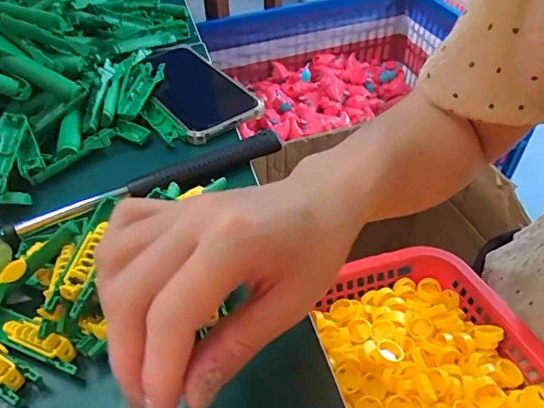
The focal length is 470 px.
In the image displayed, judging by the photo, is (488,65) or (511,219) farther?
(511,219)

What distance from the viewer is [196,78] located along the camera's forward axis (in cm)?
47.2

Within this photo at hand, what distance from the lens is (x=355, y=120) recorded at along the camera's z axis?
46.71 inches

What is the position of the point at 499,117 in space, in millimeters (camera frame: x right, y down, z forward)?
(141, -54, 296)

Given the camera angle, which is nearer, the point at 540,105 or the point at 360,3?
the point at 540,105

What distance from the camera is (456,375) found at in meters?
0.330

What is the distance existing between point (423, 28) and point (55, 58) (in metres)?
1.297

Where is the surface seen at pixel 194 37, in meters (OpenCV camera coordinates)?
(-0.089, -0.191, 0.539)

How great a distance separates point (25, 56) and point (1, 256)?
18.4cm

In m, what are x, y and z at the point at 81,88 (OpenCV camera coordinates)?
(-0.166, -0.101, 0.409)

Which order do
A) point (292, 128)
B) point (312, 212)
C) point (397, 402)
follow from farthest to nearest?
point (292, 128) > point (397, 402) > point (312, 212)

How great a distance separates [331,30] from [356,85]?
204 millimetres

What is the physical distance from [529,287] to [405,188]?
166 mm

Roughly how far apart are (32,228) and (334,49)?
1245 mm

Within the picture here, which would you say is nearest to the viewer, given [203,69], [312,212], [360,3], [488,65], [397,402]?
[312,212]

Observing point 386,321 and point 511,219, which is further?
point 511,219

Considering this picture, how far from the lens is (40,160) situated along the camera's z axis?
0.364m

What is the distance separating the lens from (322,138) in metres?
0.845

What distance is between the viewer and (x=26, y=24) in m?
0.396

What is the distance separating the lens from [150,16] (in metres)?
0.551

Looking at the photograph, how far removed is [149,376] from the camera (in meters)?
0.172

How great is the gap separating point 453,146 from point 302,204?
0.147 metres

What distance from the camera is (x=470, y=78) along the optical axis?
27.8 centimetres
